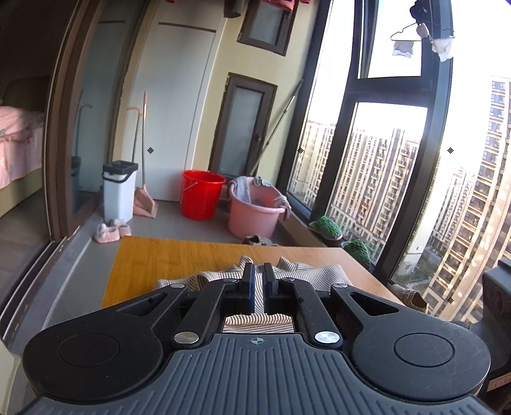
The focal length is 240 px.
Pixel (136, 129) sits 1.52 metres from the camera.
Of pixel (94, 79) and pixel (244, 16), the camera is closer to pixel (94, 79).
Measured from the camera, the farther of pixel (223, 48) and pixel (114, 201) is pixel (223, 48).
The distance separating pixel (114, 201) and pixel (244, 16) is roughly 1.80 metres.
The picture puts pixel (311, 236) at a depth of 1.49 metres.
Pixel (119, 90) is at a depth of 1.45 metres.
